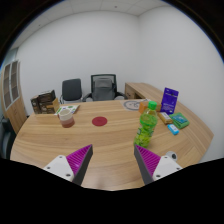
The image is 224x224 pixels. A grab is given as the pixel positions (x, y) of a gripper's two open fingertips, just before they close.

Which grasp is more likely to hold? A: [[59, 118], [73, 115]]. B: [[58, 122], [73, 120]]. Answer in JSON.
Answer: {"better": "A", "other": "slips"}

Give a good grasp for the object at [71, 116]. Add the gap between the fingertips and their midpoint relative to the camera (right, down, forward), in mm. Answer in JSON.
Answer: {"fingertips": [[58, 119], [73, 114]], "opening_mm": 90, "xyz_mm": [-260, 30, 438]}

